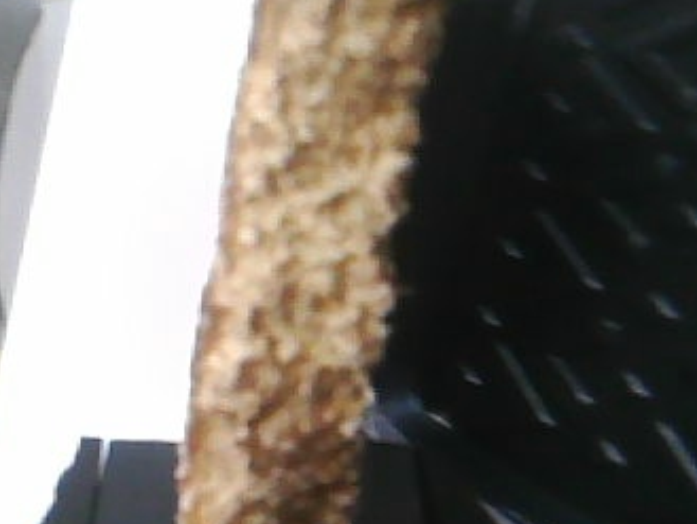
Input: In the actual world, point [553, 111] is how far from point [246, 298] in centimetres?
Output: 11.6 cm
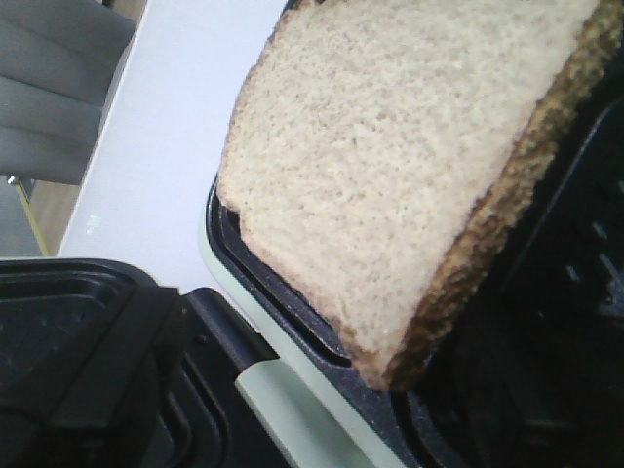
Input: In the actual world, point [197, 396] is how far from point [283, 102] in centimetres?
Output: 10.9 cm
